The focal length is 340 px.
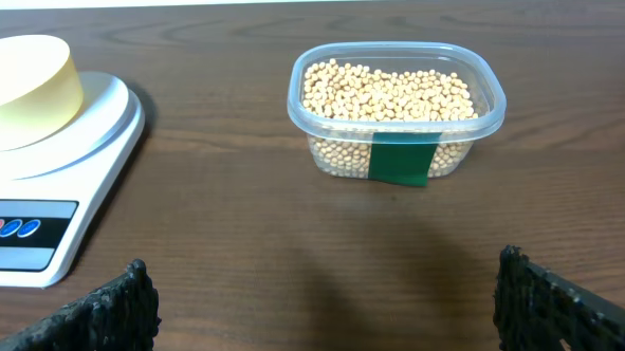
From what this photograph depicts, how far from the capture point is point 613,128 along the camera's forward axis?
1.034 feet

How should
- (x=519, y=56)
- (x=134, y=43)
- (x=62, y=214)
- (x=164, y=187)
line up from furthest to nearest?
(x=134, y=43) → (x=519, y=56) → (x=164, y=187) → (x=62, y=214)

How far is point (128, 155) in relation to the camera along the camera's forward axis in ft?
1.061

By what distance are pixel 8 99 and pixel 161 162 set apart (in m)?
0.113

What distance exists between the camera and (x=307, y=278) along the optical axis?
23.3 centimetres

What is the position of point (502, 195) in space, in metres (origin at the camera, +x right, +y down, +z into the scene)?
(0.152, 0.016, 0.270)

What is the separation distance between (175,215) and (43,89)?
13.6 centimetres

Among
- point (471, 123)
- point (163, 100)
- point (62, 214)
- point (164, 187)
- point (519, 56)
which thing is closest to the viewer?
point (471, 123)

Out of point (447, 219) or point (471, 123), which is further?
point (447, 219)

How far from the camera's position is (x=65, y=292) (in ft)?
0.775

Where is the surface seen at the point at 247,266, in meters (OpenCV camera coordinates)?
(-0.045, 0.064, 0.242)

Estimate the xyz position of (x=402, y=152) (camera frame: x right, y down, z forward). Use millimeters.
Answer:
(65, -16, 247)

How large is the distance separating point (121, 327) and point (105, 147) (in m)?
0.259

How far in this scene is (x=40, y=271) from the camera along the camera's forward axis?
23.1 cm

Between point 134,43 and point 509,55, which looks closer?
point 509,55

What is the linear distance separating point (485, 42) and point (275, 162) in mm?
325

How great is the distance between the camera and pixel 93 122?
0.979 ft

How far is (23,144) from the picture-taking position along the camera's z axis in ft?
0.895

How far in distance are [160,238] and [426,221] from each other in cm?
20.2

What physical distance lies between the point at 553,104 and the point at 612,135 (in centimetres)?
5.9

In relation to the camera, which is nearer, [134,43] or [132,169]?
[132,169]

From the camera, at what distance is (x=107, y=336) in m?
0.077

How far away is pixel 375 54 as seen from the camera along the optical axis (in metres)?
0.302
